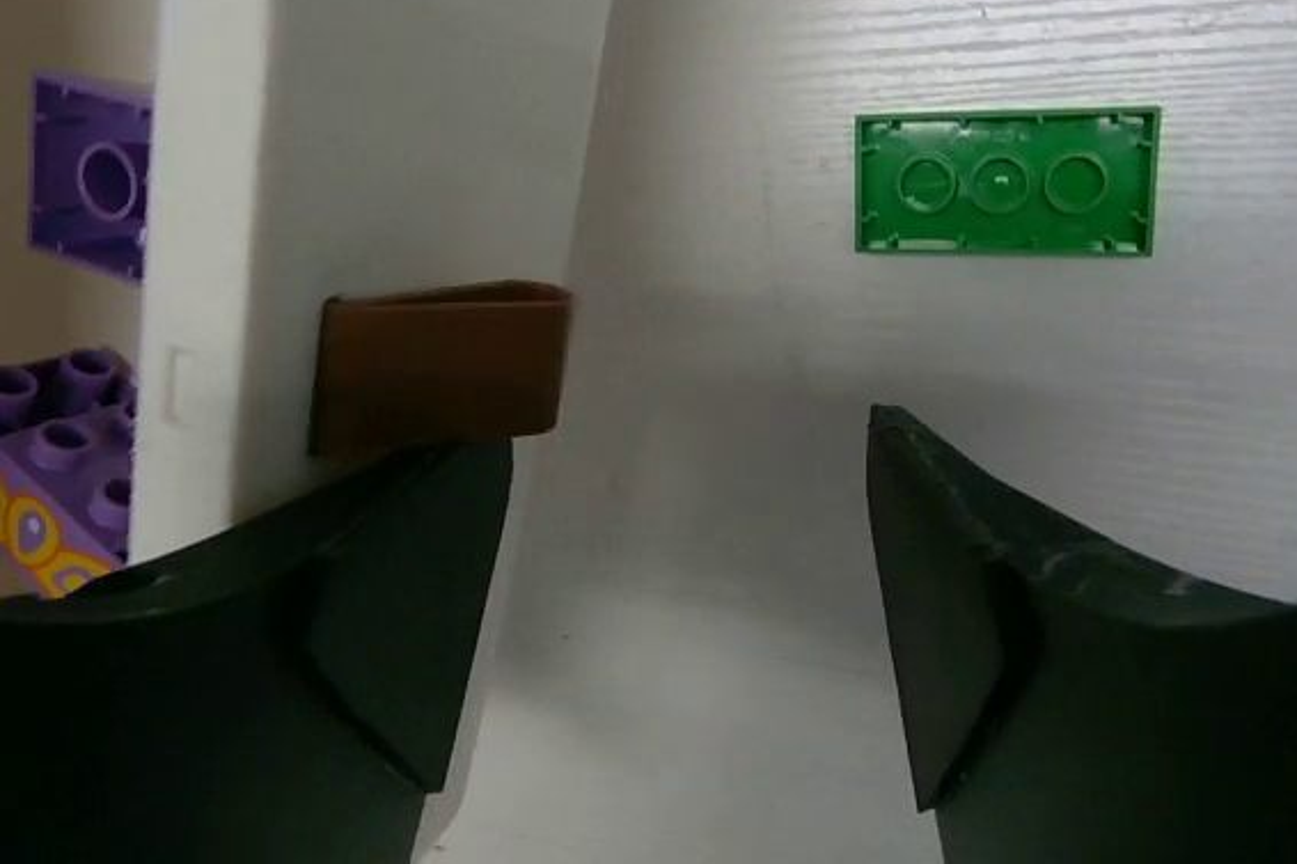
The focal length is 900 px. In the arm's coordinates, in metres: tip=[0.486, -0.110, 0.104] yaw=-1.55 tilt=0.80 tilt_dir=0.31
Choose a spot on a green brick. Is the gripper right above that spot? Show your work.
Green brick: pixel (1004, 184)
Spot straight below the gripper: (793, 349)
Offset right in the picture ≈ 0.050 m
Offset up in the picture ≈ 0.041 m
Picture right, in the arm's axes = (cos(yaw), sin(yaw)) = (cos(-1.55), sin(-1.55)) = (0.021, -1.000)
Picture up, in the arm's axes = (-sin(yaw), cos(yaw)) = (1.000, 0.021)
Move = offset right × picture right + offset up × picture up = 0.050 × (0.021, -1.000) + 0.041 × (1.000, 0.021) = (0.042, -0.049) m
Goal = tip + move = (0.486, -0.110) + (0.042, -0.049) = (0.528, -0.159) m
Distance to move = √(0.042² + (-0.049)²) = 0.065 m
Lined up (within 0.02 m)? 0.065 ≥ 0.02, so no
